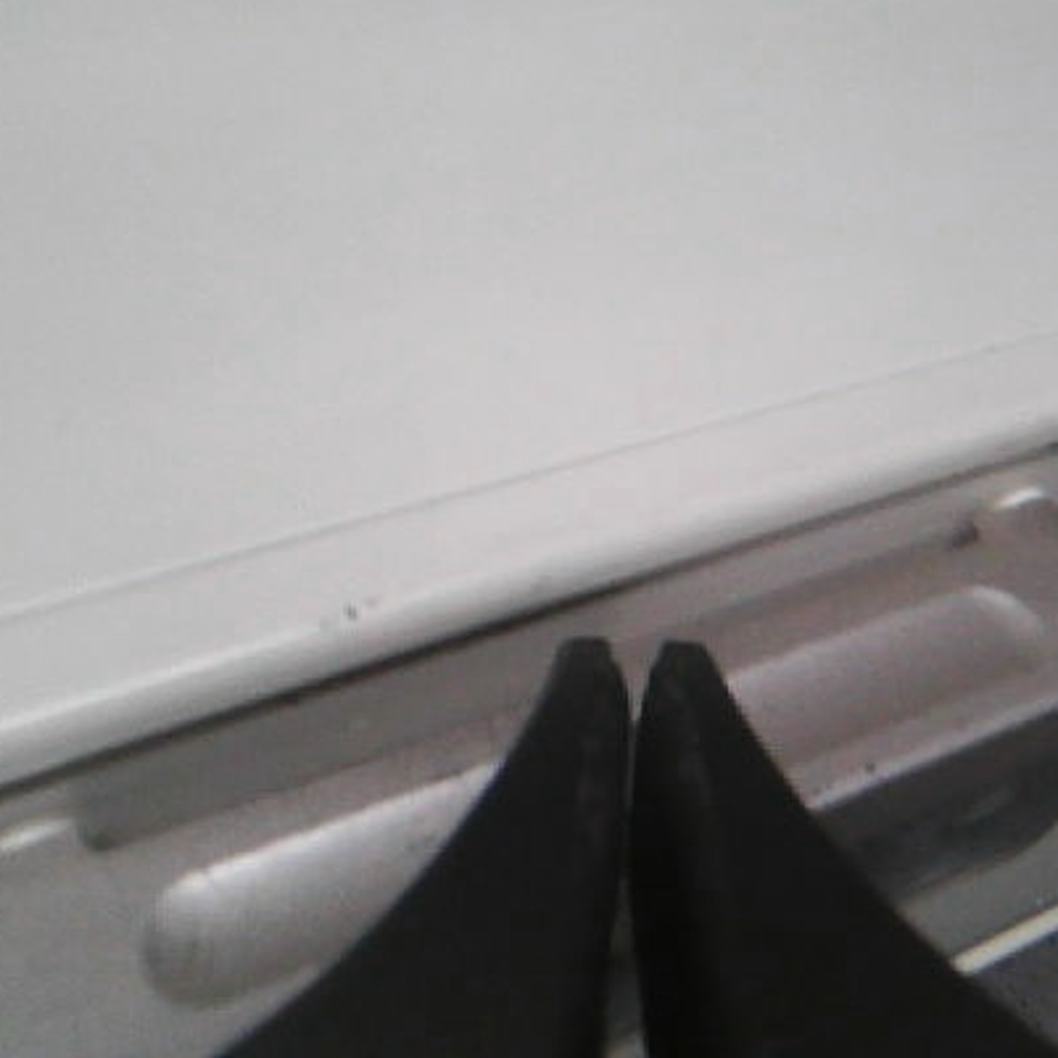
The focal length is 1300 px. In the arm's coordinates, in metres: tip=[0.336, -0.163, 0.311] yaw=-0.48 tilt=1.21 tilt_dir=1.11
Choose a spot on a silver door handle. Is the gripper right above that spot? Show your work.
Silver door handle: at (953, 666)
Going straight down, the gripper lands at: (632, 742)
Error right in the picture ~ 0.035 m
Error up in the picture ~ 0.020 m
Picture right, in the arm's axes = (cos(yaw), sin(yaw)) = (cos(-0.48), sin(-0.48)) = (0.887, -0.462)
Picture up, in the arm's axes = (-sin(yaw), cos(yaw)) = (0.462, 0.887)
Move = error right * picture right + error up * picture up = 0.035 * (0.887, -0.462) + 0.020 * (0.462, 0.887) = (0.040, 0.002) m
New position = tip + move = (0.336, -0.163) + (0.040, 0.002) = (0.376, -0.161) m
Length of the move = sqrt(0.040**2 + 0.002**2) = 0.040 m
Lined up (within 0.02 m)? 0.040 >= 0.02, so no
